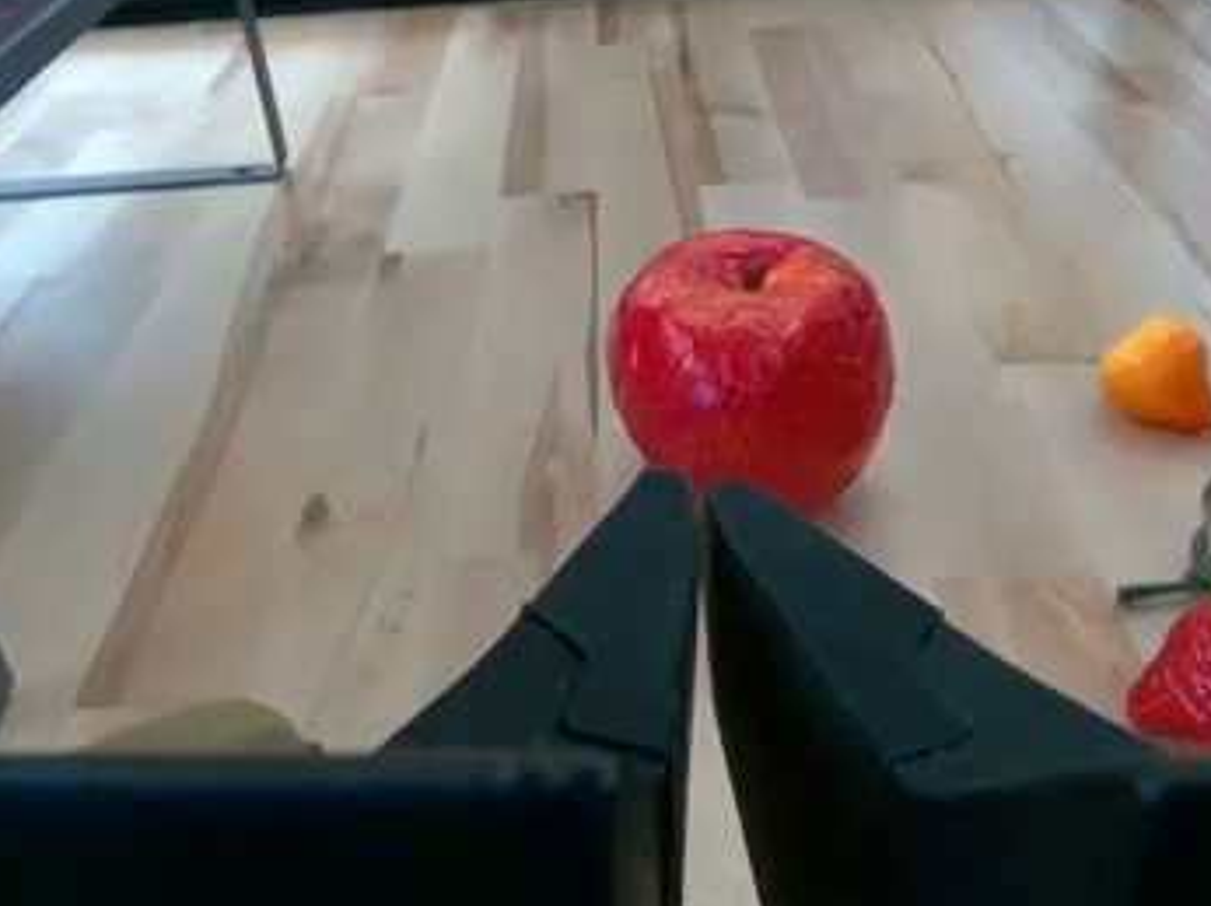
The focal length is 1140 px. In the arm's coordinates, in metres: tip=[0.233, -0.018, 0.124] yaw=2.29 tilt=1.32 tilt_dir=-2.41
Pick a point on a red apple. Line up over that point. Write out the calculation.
Red apple: at (754, 365)
Spot straight below the gripper: below the picture
Gap right in the picture ≈ 0.023 m
Gap up in the picture ≈ 0.151 m
Picture right, in the arm's axes = (cos(yaw), sin(yaw)) = (cos(2.29), sin(2.29)) = (-0.659, 0.752)
Picture up, in the arm's axes = (-sin(yaw), cos(yaw)) = (-0.752, -0.659)
Move = gap right × picture right + gap up × picture up = 0.023 × (-0.659, 0.752) + 0.151 × (-0.752, -0.659) = (-0.129, -0.082) m
Target = tip + move = (0.233, -0.018) + (-0.129, -0.082) = (0.104, -0.100) m
Length of the move = √((-0.129)² + (-0.082)²) = 0.153 m
Lined up to begin with (within 0.02 m)? 0.153 ≥ 0.02, so no
